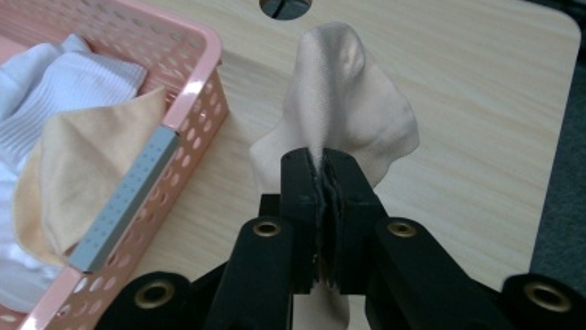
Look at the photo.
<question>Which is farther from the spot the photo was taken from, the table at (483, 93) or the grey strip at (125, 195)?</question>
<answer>The table</answer>
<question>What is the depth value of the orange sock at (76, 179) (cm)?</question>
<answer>19.7 centimetres</answer>
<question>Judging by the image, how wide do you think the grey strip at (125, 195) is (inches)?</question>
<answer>0.5 inches</answer>
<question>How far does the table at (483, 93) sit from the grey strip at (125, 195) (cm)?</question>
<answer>26.9 centimetres</answer>
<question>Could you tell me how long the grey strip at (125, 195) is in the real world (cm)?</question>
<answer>7.9 centimetres</answer>
